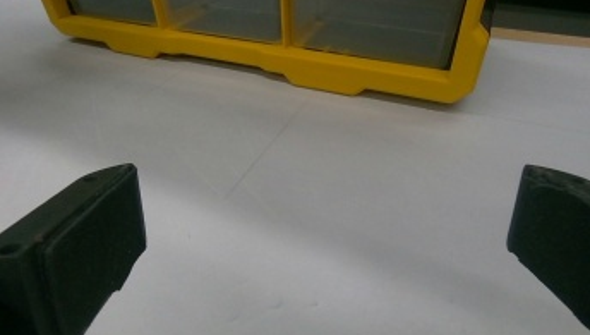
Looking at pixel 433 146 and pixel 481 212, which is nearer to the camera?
pixel 481 212

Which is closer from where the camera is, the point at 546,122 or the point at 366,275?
the point at 366,275

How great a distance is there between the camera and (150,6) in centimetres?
32.1

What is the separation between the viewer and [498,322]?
0.142 m

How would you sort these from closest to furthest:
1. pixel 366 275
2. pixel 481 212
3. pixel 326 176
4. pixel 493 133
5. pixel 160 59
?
pixel 366 275 → pixel 481 212 → pixel 326 176 → pixel 493 133 → pixel 160 59

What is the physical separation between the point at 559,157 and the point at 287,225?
16.3 cm

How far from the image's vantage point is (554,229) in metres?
0.078

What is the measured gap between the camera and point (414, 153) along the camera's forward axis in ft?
0.727

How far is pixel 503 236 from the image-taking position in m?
0.173

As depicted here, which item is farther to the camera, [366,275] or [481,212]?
[481,212]

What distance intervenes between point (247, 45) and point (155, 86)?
81 mm

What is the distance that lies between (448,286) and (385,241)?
0.032m

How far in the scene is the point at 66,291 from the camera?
6.2 centimetres

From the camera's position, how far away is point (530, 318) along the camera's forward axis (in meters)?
0.142

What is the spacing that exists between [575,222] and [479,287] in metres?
0.091

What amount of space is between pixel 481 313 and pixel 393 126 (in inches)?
5.12

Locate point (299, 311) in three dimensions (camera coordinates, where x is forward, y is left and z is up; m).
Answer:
(0.147, -0.002, -0.057)

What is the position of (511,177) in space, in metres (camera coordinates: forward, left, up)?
(0.203, -0.118, -0.006)

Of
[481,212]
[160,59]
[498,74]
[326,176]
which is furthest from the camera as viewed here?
[160,59]

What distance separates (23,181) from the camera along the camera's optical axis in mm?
213

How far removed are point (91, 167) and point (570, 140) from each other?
0.950ft

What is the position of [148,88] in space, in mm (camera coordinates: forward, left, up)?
(295, 116, 63)

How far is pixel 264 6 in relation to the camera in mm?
274
